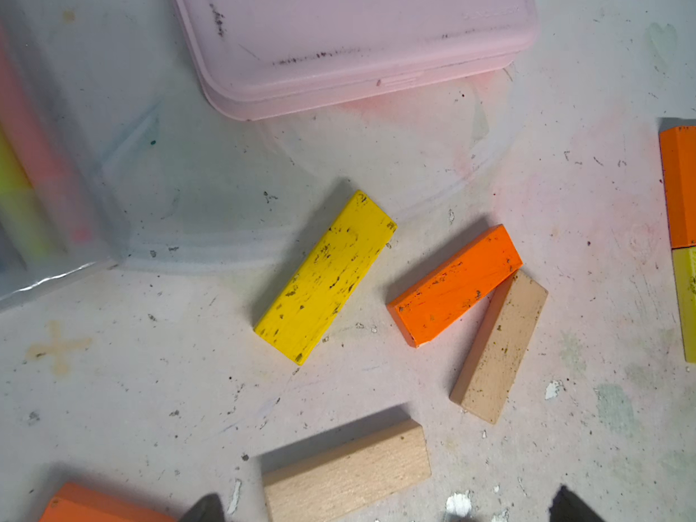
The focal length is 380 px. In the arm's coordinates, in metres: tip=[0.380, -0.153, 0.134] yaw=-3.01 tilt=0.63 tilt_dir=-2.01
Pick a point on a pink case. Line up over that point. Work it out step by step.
Pink case: pixel (325, 15)
Going straight down, the gripper lands at: (306, 394)
Error right in the picture: about 0.001 m
Error up in the picture: about 0.176 m
Picture right, in the arm's axes = (cos(yaw), sin(yaw)) = (cos(-3.01), sin(-3.01)) = (-0.991, -0.131)
Picture up, in the arm's axes = (-sin(yaw), cos(yaw)) = (0.131, -0.991)
Move = error right * picture right + error up * picture up = 0.001 * (-0.991, -0.131) + 0.176 * (0.131, -0.991) = (0.022, -0.175) m
New position = tip + move = (0.380, -0.153) + (0.022, -0.175) = (0.402, -0.328) m
Length of the move = sqrt(0.022^2 + (-0.175)^2) = 0.176 m
Lined up before the move (within 0.02 m)? 0.176 >= 0.02, so no
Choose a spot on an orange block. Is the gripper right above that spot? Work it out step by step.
Orange block: pixel (467, 276)
Going straight down, the gripper lands at: (306, 394)
Error right in the picture: about 0.093 m
Error up in the picture: about 0.060 m
Picture right, in the arm's axes = (cos(yaw), sin(yaw)) = (cos(-3.01), sin(-3.01)) = (-0.991, -0.131)
Picture up, in the arm's axes = (-sin(yaw), cos(yaw)) = (0.131, -0.991)
Move = error right * picture right + error up * picture up = 0.093 * (-0.991, -0.131) + 0.060 * (0.131, -0.991) = (-0.084, -0.072) m
New position = tip + move = (0.380, -0.153) + (-0.084, -0.072) = (0.296, -0.225) m
Length of the move = sqrt((-0.084)^2 + (-0.072)^2) = 0.111 m
Lined up (within 0.02 m)? 0.111 >= 0.02, so no
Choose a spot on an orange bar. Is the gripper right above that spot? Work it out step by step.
Orange bar: pixel (680, 148)
Going straight down, the gripper lands at: (306, 394)
Error right in the picture: about 0.284 m
Error up in the picture: about 0.160 m
Picture right, in the arm's axes = (cos(yaw), sin(yaw)) = (cos(-3.01), sin(-3.01)) = (-0.991, -0.131)
Picture up, in the arm's axes = (-sin(yaw), cos(yaw)) = (0.131, -0.991)
Move = error right * picture right + error up * picture up = 0.284 * (-0.991, -0.131) + 0.160 * (0.131, -0.991) = (-0.260, -0.196) m
New position = tip + move = (0.380, -0.153) + (-0.260, -0.196) = (0.120, -0.349) m
Length of the move = sqrt((-0.260)^2 + (-0.196)^2) = 0.326 m
Lined up (within 0.02 m)? 0.326 >= 0.02, so no
